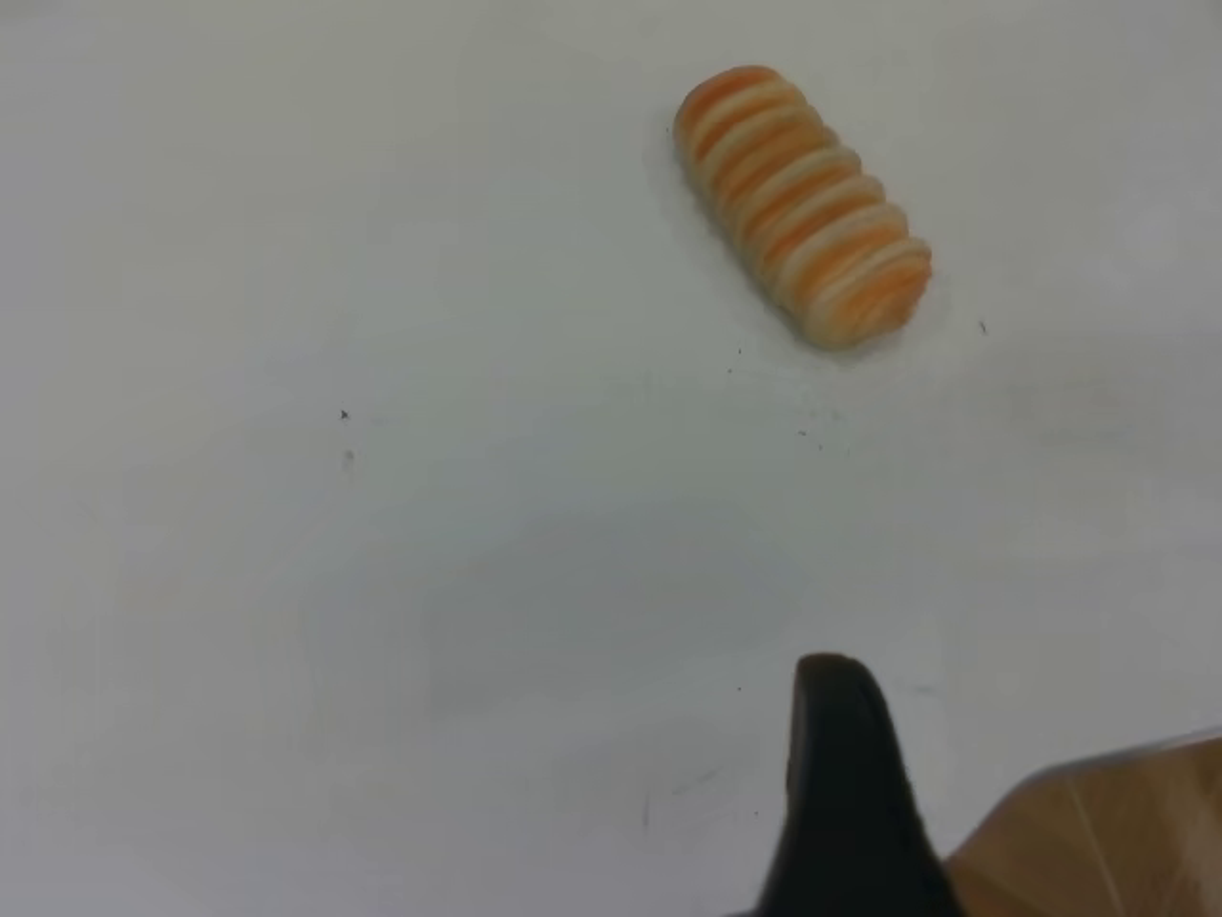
The distance from the camera to the bread is 18.9 inches.
The estimated width of the bread is 2.5 inches.
